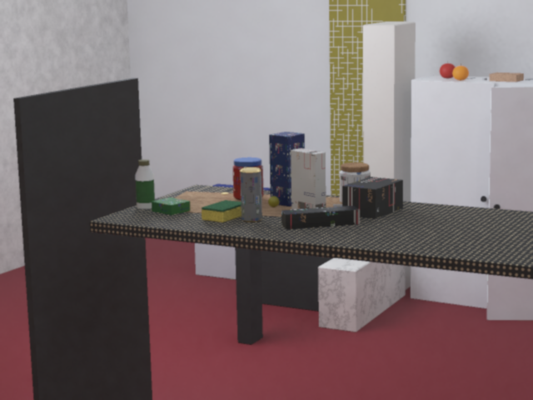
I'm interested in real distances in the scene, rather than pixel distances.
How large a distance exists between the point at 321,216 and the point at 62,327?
865 millimetres

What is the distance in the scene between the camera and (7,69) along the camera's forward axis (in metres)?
5.544

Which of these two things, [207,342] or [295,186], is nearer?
[295,186]

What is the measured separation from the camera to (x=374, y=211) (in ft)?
9.352

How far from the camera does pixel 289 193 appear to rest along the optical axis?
3009 millimetres

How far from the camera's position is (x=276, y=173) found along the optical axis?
302.7 centimetres

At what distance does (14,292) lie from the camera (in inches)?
208.42

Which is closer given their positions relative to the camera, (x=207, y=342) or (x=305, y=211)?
(x=305, y=211)

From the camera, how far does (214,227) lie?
2.807 m

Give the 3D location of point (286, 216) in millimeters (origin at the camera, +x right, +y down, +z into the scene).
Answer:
(50, 40, 2756)

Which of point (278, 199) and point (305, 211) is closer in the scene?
point (305, 211)

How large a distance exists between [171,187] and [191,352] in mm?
2136

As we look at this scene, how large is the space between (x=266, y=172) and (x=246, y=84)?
48.6 centimetres

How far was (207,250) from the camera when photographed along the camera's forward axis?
5.459 meters

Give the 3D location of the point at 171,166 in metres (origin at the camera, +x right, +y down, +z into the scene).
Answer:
(-0.538, -0.192, 6.384)

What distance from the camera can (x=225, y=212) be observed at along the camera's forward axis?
9.347 feet

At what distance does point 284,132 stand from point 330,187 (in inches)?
112.95
